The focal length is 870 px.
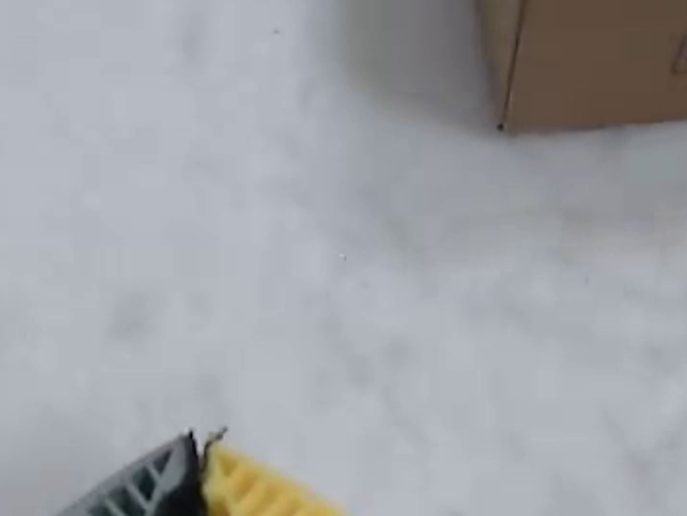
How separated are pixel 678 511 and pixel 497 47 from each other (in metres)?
0.10

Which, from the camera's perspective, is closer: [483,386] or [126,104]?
[483,386]

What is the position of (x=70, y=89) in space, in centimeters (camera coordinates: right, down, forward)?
(-7.0, -4.4, 22.2)

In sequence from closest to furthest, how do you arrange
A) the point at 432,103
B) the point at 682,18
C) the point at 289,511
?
1. the point at 289,511
2. the point at 682,18
3. the point at 432,103

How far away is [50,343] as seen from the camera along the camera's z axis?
0.18 meters

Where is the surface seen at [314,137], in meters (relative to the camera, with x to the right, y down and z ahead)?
(-0.007, -0.028, 0.207)

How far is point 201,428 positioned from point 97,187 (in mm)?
68

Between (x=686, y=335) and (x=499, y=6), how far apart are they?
0.08 meters

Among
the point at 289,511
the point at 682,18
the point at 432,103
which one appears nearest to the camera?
the point at 289,511

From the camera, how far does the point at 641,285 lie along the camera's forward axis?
0.18 meters

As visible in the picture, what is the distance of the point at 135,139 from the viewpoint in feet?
0.69

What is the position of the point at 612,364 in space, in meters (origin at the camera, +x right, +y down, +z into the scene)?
(0.052, 0.021, 0.173)

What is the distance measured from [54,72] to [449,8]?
4.03 inches

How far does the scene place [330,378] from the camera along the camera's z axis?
0.17m

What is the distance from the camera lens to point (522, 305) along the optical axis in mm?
181

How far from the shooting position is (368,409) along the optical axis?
0.17 meters

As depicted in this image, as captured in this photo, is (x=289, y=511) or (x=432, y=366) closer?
(x=289, y=511)

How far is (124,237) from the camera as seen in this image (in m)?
0.20

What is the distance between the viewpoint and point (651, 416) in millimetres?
167

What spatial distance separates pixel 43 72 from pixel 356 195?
0.306ft

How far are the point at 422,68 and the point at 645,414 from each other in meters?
0.10

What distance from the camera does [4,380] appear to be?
0.18 m
